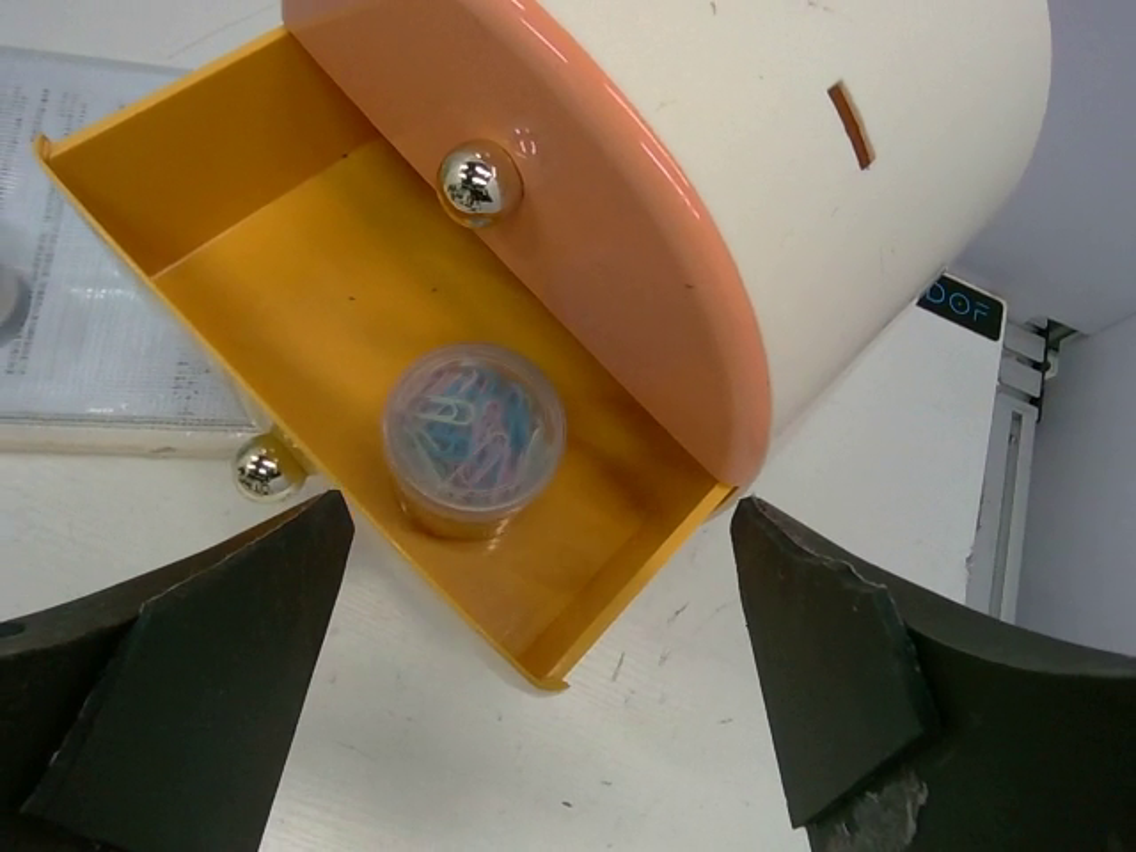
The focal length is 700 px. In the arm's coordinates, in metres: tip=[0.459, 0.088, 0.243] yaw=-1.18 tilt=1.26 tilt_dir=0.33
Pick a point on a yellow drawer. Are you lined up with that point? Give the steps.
Yellow drawer: at (245, 190)
Spot straight below the gripper: (491, 594)
Gap right in the image: about -0.108 m
Gap up in the image: about 0.150 m
Image right, in the arm's axes = (cos(yaw), sin(yaw)) = (cos(-1.18), sin(-1.18)) = (0.381, -0.925)
Image up, in the arm's axes = (-sin(yaw), cos(yaw)) = (0.925, 0.381)
Move = gap right * image right + gap up * image up = -0.108 * (0.381, -0.925) + 0.150 * (0.925, 0.381) = (0.098, 0.157) m
Target = tip + move = (0.459, 0.088) + (0.098, 0.157) = (0.557, 0.245) m
Length of the move = sqrt(0.098^2 + 0.157^2) = 0.185 m
Lined up (within 0.02 m)? 0.185 >= 0.02, so no
